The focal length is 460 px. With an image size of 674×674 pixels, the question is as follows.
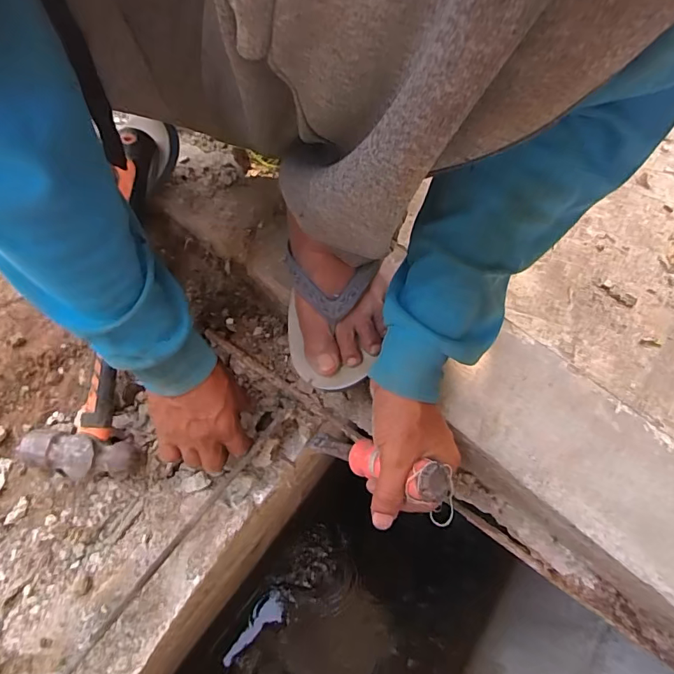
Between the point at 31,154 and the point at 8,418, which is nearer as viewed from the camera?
the point at 31,154

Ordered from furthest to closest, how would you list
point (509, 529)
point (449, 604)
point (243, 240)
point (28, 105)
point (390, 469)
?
point (449, 604) > point (243, 240) > point (509, 529) > point (390, 469) > point (28, 105)

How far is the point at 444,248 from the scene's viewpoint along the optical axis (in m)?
0.327

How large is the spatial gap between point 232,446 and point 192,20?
1.147 ft

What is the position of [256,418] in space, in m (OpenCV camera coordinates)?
(-0.091, 0.093, 0.518)

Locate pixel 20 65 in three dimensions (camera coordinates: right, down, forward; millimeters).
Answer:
(-155, -133, 224)

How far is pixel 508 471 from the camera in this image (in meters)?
0.381

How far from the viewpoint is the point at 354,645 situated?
1.274 m

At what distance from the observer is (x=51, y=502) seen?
47.8 cm

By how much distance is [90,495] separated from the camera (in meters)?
0.483

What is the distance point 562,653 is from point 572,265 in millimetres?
805

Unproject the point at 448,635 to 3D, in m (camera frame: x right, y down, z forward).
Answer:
(0.298, 0.801, 1.229)

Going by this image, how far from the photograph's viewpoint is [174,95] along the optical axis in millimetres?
365

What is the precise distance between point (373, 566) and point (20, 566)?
1.018 meters

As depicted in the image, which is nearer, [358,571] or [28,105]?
[28,105]

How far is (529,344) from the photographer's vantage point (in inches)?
17.14

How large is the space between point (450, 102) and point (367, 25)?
0.045 m

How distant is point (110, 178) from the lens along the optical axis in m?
0.292

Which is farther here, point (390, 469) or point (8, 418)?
point (8, 418)

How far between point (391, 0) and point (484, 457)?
34.4 centimetres

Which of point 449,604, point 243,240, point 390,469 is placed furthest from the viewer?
point 449,604

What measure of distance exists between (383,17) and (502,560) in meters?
1.407

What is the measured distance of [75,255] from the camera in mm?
292
